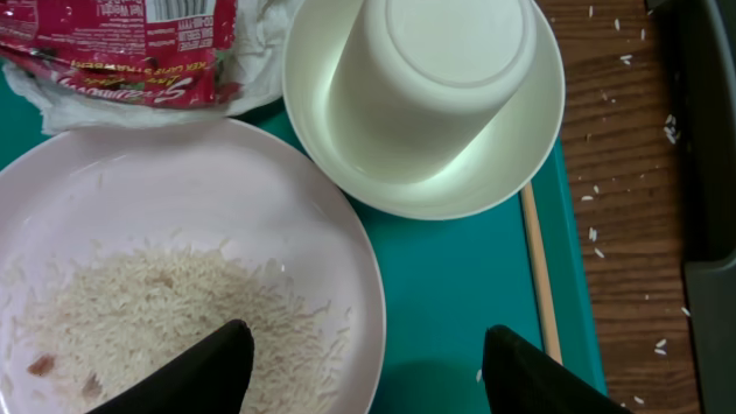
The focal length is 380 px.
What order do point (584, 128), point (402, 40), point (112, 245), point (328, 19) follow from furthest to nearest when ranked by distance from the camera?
point (584, 128)
point (112, 245)
point (328, 19)
point (402, 40)

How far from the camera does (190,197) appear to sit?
0.184m

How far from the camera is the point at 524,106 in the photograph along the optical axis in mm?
169

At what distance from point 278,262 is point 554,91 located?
0.486 ft

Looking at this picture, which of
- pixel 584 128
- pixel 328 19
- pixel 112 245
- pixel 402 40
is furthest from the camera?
pixel 584 128

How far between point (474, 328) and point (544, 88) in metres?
0.121

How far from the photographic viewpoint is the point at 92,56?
0.515 feet

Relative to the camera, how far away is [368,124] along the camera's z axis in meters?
0.141

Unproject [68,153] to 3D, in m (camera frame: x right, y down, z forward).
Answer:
(-0.126, -0.023, 0.158)

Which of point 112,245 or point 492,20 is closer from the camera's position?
point 492,20

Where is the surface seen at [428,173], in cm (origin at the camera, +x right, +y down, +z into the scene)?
(2.9, -1.6, 18.1)

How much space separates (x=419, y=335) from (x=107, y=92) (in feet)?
0.586

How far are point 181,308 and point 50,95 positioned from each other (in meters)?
0.110

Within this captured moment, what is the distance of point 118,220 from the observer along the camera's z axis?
176mm

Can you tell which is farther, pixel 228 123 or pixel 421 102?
pixel 228 123

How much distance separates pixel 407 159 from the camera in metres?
0.156

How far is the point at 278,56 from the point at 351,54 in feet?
0.182

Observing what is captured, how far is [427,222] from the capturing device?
198 mm

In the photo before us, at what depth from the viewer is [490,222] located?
0.664 ft

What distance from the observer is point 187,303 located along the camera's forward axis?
179mm

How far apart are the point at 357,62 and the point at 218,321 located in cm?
13.4

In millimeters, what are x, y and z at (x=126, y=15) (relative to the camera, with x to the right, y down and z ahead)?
(-102, -81, 159)

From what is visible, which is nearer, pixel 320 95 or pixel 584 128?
pixel 320 95
